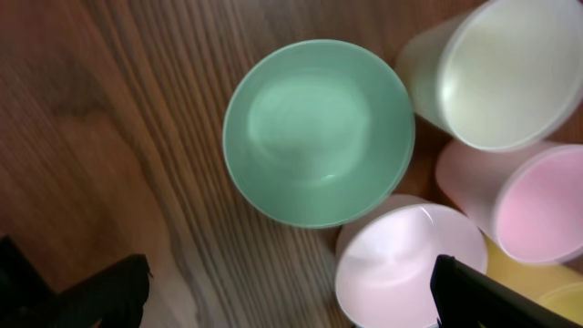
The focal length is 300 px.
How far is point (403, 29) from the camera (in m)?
0.219
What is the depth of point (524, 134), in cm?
16.2
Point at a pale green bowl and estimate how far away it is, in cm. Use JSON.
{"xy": [319, 133], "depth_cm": 23.7}
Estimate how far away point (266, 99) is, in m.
0.225
